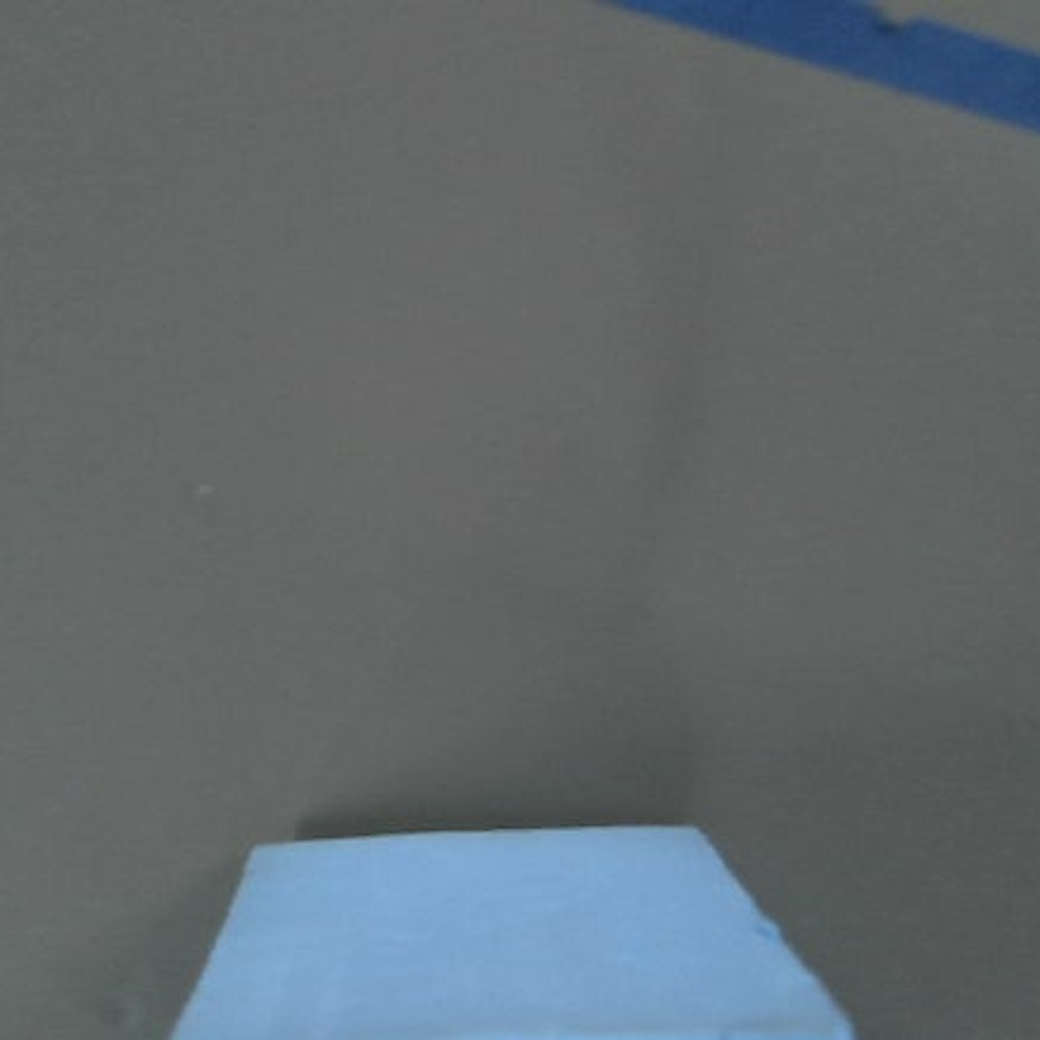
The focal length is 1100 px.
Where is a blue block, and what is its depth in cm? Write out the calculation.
Position in the image: (575, 984)
Edge pixels: (198, 983), (817, 983)
Size in pixels = 817 - 198 = 619 px
Physical size: about 6.3 cm
Depth = focal length * physical size / size in pixels = 1100 * 6.3 / 619 = 11.2 cm
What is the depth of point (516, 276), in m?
0.157
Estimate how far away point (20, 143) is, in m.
0.157
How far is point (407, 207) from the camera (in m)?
0.157
